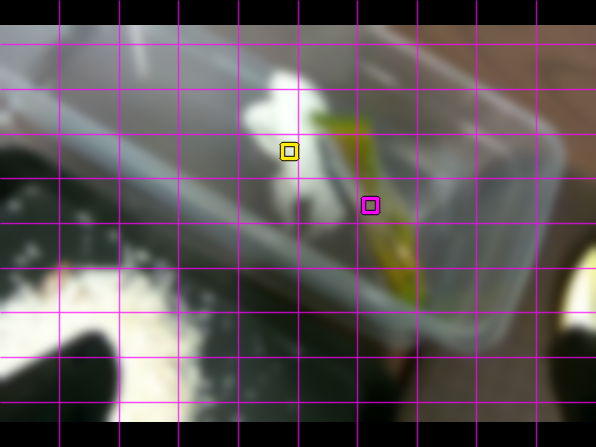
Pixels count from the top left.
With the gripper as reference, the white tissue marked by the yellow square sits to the left.
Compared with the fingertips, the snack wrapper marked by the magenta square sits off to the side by 2.5 cm right.
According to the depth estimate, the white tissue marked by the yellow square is 30.7 cm from the camera.
